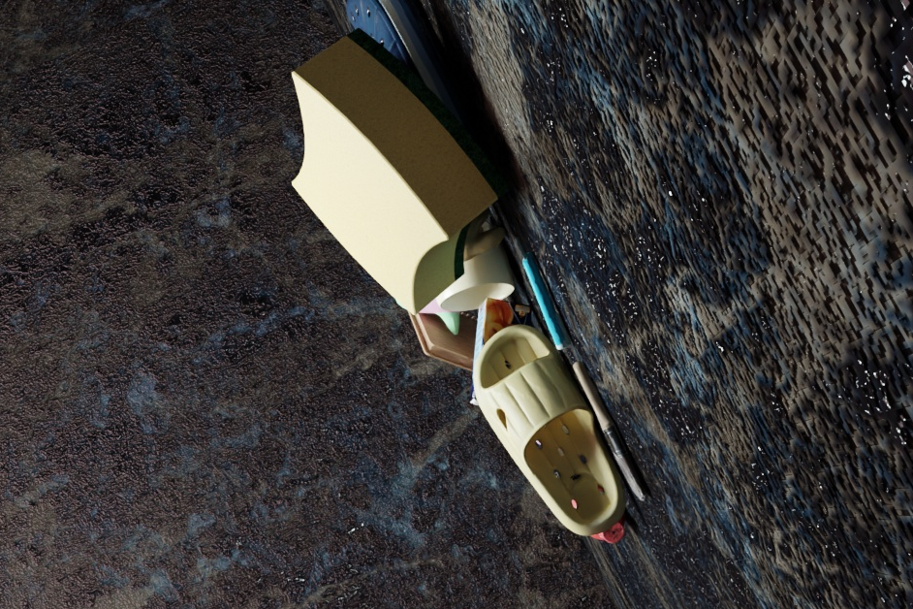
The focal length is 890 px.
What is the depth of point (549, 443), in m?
0.971
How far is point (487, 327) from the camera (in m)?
1.076
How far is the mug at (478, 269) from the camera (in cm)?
111.2
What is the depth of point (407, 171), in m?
0.821
